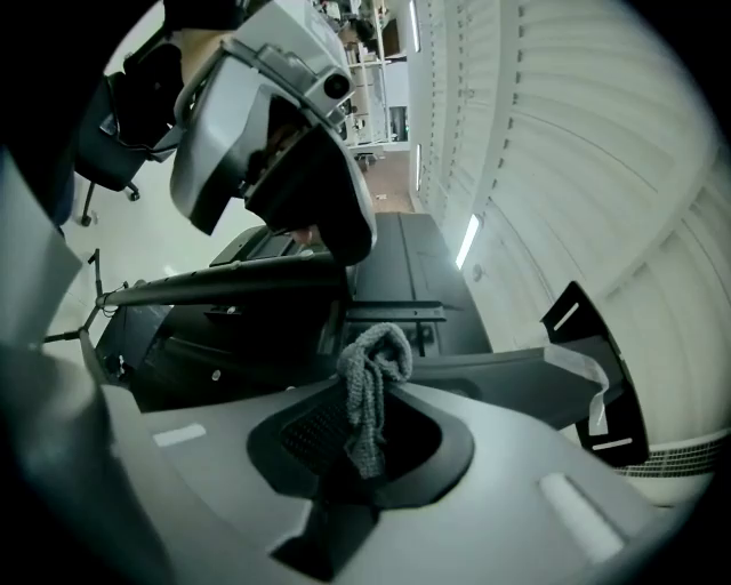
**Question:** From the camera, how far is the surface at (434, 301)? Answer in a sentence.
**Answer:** Its depth is about 0.24 m.

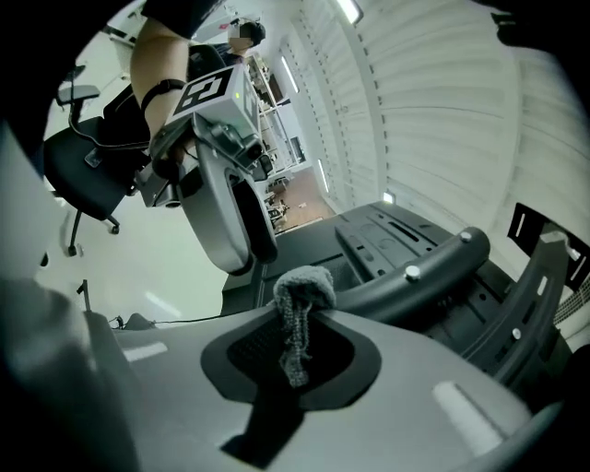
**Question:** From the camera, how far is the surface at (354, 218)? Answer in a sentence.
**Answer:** Its depth is about 0.50 m.

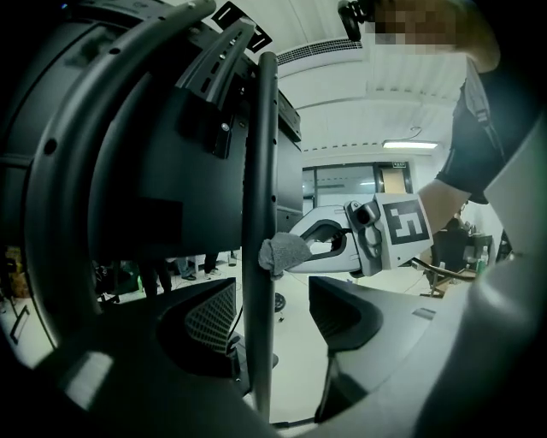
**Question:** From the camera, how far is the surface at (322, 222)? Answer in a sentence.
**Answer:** Its depth is about 0.17 m.

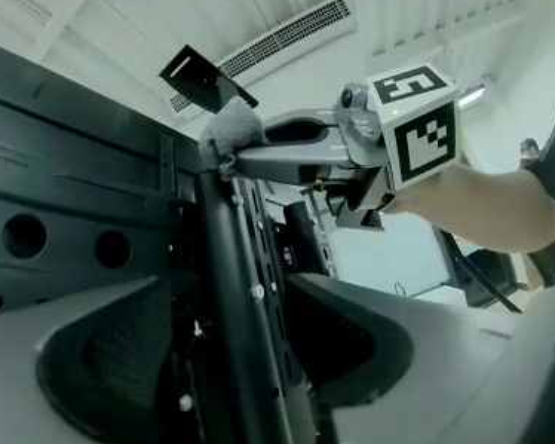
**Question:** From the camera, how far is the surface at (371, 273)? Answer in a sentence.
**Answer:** Its depth is about 3.51 m.

